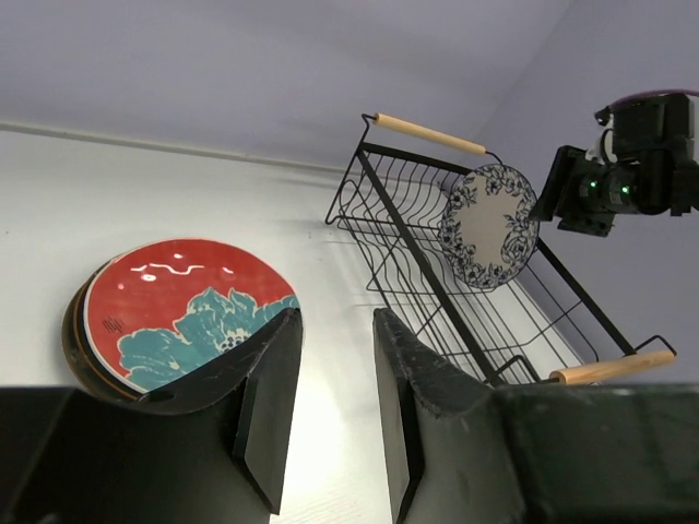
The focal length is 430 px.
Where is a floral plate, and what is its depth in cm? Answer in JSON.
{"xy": [488, 235], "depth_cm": 74.1}
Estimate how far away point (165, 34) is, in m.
0.579
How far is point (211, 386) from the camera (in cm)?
7.9
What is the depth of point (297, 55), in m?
0.683
